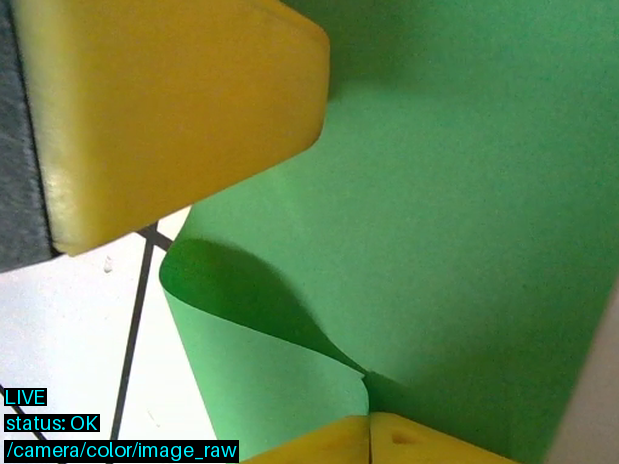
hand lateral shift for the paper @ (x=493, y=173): right 21 mm
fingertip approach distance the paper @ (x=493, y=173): 11 mm
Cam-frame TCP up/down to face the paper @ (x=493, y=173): up
